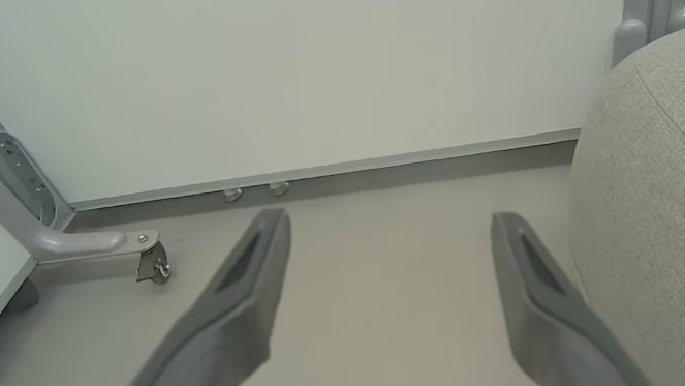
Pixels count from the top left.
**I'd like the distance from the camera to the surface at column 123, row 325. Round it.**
83 centimetres

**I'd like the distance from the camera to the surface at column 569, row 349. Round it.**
7 centimetres

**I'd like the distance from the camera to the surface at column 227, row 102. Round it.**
83 centimetres

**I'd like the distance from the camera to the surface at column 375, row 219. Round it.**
87 centimetres

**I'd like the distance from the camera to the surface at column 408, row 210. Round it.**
86 centimetres

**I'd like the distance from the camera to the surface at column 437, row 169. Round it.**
93 centimetres

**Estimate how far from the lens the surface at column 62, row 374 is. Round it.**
78 centimetres

